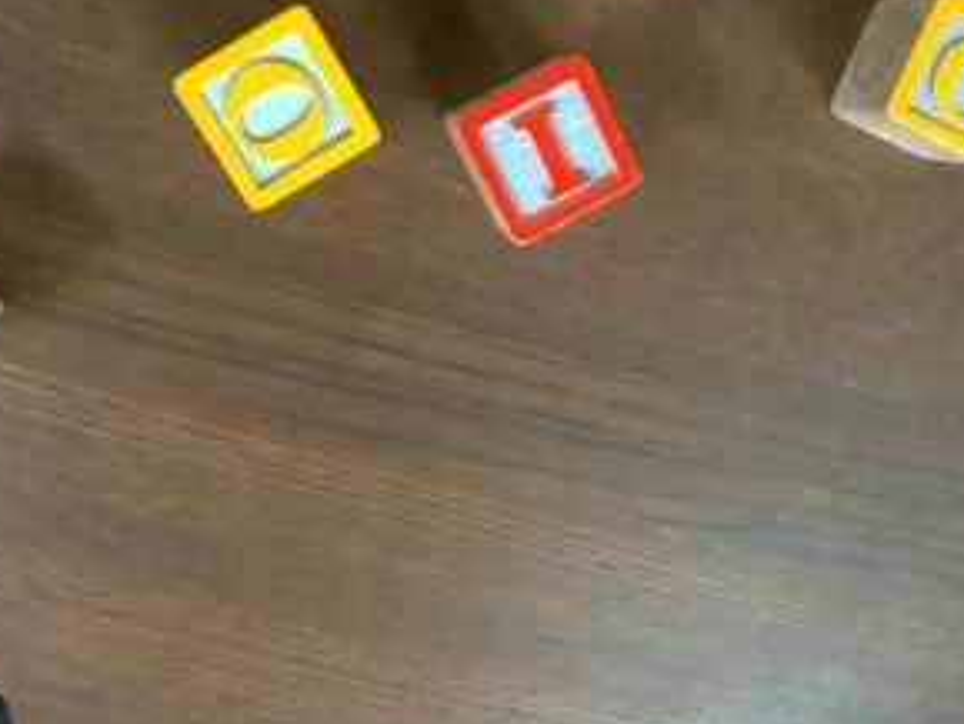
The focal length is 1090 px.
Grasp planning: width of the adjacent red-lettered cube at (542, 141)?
About 0.030 meters
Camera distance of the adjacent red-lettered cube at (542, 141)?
About 0.222 meters
